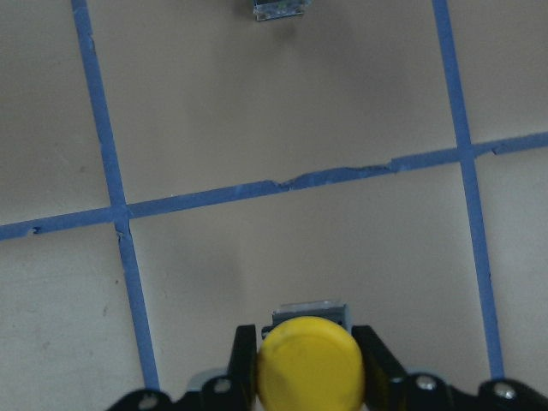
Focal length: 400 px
- distant one of the point at (161,235), the cap at (308,373): The point at (161,235)
- d(the point at (382,291), the cap at (308,373)): 14.9 cm
- the point at (494,203) z-depth: 27.2 cm
- distance the point at (402,55) to the point at (494,203): 11.9 cm
- point-to-point distance the point at (161,235)–the point at (31,143): 10.5 cm
- the point at (31,143) distance from lens: 26.4 cm
- line length the point at (220,131) to the point at (256,21): 7.6 cm
